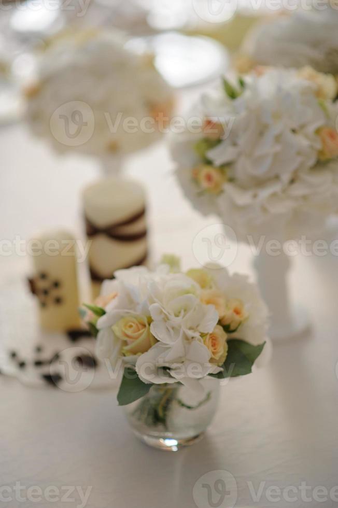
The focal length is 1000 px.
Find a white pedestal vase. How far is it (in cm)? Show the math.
Pixel: (279, 296)
Edges: (265, 249), (292, 338)
Size in the image = √((292 - 265)² + (338 - 249)²) = 93 px
True size ≈ 10.7 cm
Distance = focal length · true size / size in the image = 1000 · 10.7 / 93 = 115.1 cm
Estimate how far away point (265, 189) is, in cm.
102.0
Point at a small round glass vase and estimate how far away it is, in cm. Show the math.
Pixel: (174, 414)
Edges: (131, 428), (217, 399)
Size in the image = √((217 - 131)² + (428 - 399)²) = 91 px
True size ≈ 8.9 cm
Distance = focal length · true size / size in the image = 1000 · 8.9 / 91 = 97.8 cm
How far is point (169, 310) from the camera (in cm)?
90.8
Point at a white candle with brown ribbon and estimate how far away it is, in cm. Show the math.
Pixel: (115, 227)
Edges: (95, 295), (118, 178)
Size in the image = √((118 - 95)² + (295 - 178)²) = 119 px
True size ≈ 14.1 cm
Distance = focal length · true size / size in the image = 1000 · 14.1 / 119 = 118.5 cm
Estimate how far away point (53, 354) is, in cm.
114.2
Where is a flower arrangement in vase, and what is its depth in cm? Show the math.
Pixel: (177, 343)
Edges: (143, 440), (205, 267)
Size in the image = √((205 - 143)² + (440 - 267)²) = 184 px
True size ≈ 17.0 cm
Distance = focal length · true size / size in the image = 1000 · 17.0 / 184 = 92.4 cm
